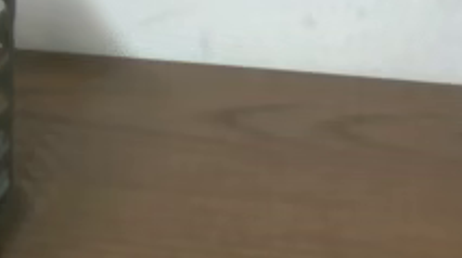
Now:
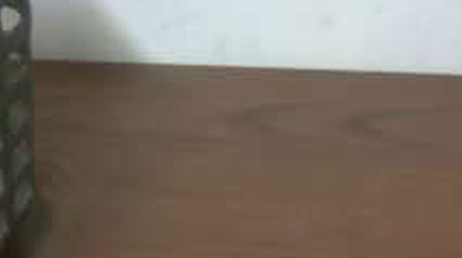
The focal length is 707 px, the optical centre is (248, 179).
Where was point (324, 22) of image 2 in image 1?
[308, 25]
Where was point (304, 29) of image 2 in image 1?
[289, 30]
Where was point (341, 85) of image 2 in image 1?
[323, 88]
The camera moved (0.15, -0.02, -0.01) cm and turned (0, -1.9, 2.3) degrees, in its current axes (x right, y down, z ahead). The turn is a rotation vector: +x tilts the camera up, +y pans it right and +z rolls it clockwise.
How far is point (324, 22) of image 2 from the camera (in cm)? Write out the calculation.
In image 1: (308, 25)
Lens distortion: small
With the camera's turn undone = (308, 25) rotated by (0, 1.9, -2.3) degrees = (325, 22)
Disparity in x = 325 - 324 = 1 px, too small to triangulate
Depth ≈ 57.9 cm
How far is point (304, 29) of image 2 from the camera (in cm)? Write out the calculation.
In image 1: (289, 30)
Lens distortion: small
With the camera's turn undone = (289, 30) rotated by (0, 1.9, -2.3) degrees = (307, 28)
Disparity in x = 307 - 304 = 3 px, too small to triangulate
Depth ≈ 58.4 cm
